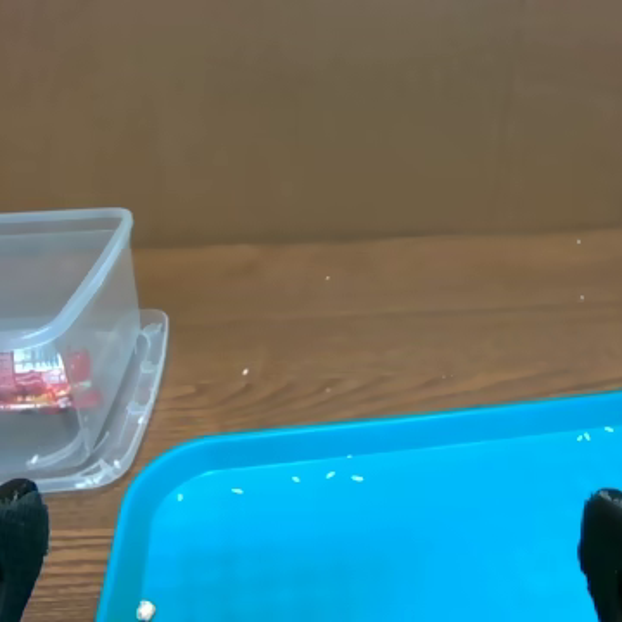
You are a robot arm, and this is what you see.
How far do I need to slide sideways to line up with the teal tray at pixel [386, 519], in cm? 3.7 to the right
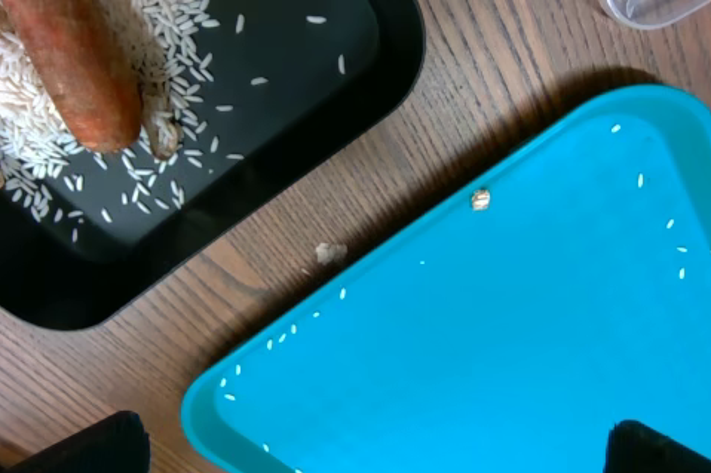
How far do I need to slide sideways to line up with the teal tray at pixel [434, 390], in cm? 3.3 to the right
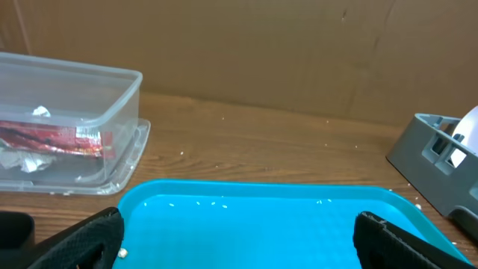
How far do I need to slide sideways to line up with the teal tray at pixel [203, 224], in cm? 4.3 to the left
